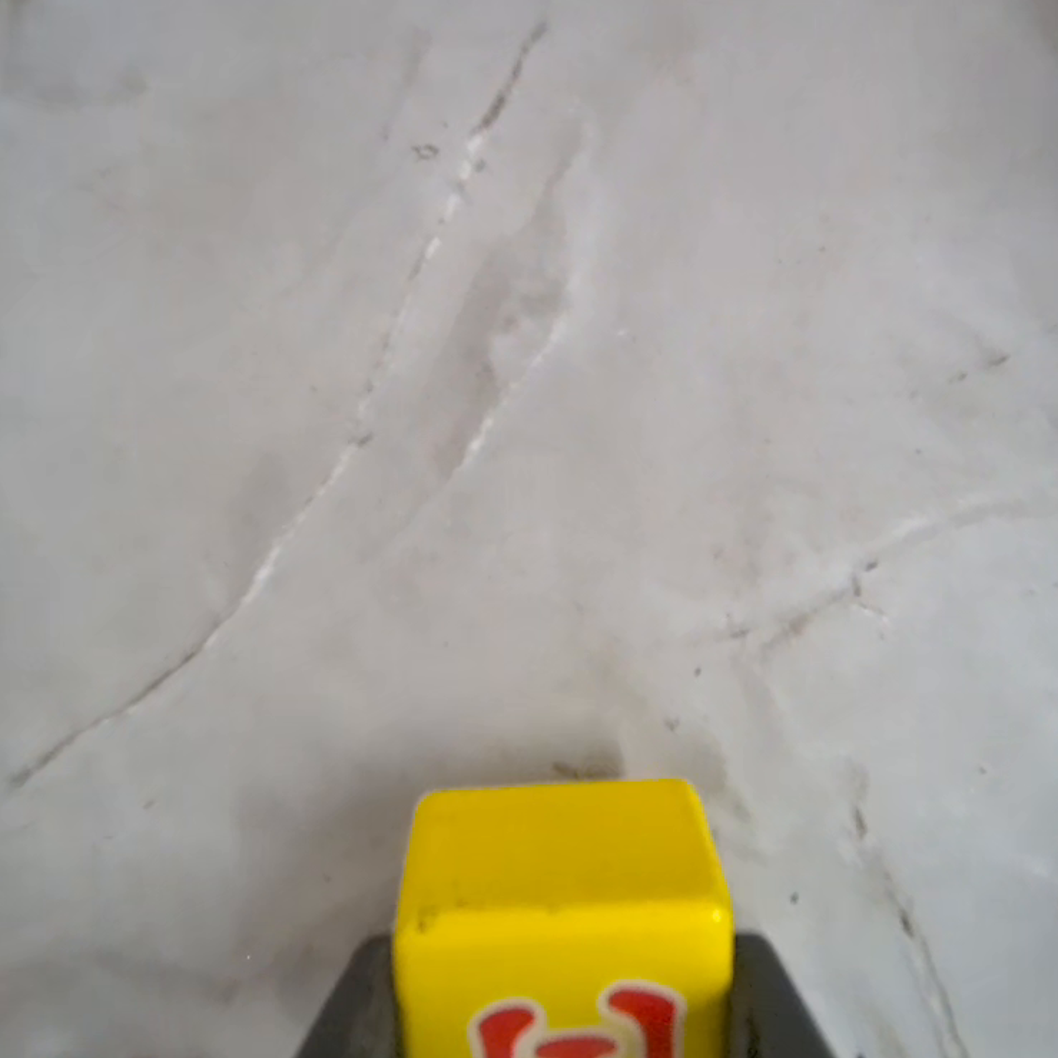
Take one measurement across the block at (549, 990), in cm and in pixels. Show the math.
Physical size ≈ 2.9 cm
Edge pixels: (398, 1001), (729, 979)
Size in pixels = √((729 − 398)² + (1001 − 979)²) = 332 px
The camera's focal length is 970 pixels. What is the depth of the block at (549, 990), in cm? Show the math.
Depth = focal length × physical size / size in pixels = 970 × 2.9 / 332 = 8.5 cm
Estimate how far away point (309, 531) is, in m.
0.106
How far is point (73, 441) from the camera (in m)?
0.106
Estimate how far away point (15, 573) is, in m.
0.107
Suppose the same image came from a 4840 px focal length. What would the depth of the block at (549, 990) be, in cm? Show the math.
Depth = focal length × physical size / size in pixels = 4840 × 2.9 / 332 = 42.3 cm
